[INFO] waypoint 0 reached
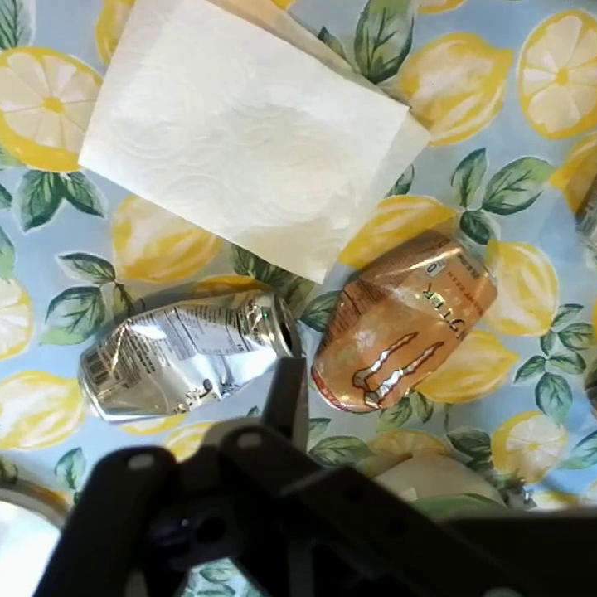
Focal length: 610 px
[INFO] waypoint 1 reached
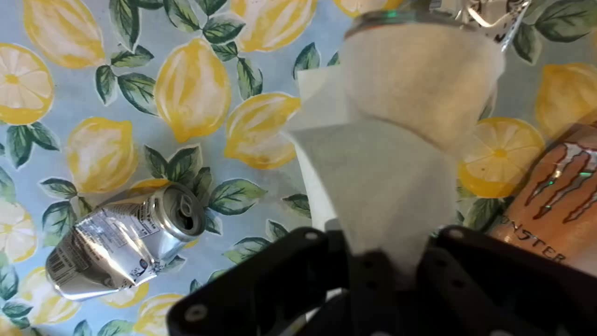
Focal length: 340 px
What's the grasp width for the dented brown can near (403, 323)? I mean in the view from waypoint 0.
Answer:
8.9 cm.
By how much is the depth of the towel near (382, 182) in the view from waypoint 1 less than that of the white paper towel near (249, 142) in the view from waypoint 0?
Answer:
27.4 cm.
